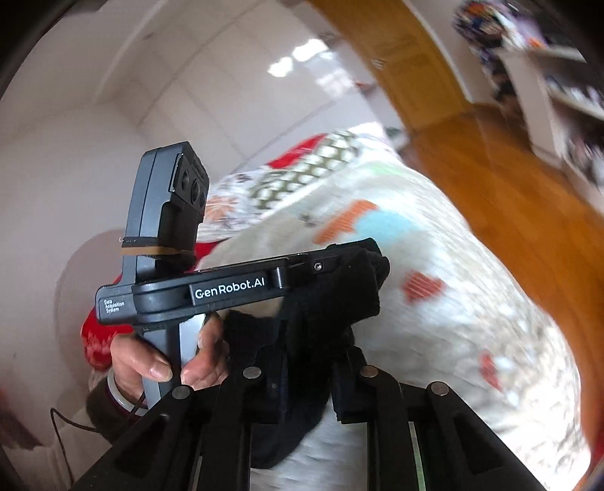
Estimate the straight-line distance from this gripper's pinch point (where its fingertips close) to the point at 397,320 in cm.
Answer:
11.0

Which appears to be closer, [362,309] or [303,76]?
[362,309]

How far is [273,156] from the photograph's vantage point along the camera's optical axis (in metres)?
2.067

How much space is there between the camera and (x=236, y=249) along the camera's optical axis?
2.249 ft

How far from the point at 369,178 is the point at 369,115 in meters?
1.747

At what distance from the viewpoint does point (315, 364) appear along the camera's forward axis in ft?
0.313

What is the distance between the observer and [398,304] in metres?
0.210

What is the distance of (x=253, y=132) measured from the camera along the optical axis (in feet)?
6.275

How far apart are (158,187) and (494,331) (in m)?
0.264

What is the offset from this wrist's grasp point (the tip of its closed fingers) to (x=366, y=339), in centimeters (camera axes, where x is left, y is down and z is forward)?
(-5.7, 2.9, 7.4)

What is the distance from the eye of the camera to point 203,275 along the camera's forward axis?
0.339 ft

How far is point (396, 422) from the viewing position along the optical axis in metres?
0.052

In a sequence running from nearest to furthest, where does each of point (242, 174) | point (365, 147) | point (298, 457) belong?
point (298, 457), point (365, 147), point (242, 174)

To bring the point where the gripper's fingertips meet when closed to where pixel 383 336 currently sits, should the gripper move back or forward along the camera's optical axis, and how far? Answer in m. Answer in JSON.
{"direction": "forward", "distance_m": 0.066}

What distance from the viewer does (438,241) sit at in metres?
0.253

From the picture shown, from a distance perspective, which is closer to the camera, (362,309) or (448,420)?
(448,420)

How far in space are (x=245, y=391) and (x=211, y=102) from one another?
2498 millimetres

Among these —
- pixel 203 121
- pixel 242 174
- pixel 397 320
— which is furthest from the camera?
pixel 203 121

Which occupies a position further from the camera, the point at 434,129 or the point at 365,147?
the point at 434,129

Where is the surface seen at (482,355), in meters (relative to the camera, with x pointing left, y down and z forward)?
(-0.134, 0.066, 0.128)

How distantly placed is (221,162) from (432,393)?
2543 millimetres

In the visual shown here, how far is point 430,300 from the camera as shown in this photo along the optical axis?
19.4 centimetres

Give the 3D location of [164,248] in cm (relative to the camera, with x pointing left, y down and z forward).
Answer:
(8.2, -1.2, 12.0)

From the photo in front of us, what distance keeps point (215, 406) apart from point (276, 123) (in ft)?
7.432

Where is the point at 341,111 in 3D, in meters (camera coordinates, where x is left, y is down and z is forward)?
(-0.331, -1.390, 1.709)

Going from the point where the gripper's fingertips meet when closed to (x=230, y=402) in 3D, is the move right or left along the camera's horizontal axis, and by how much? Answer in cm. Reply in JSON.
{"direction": "left", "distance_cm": 2.4}

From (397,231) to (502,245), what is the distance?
76.3cm
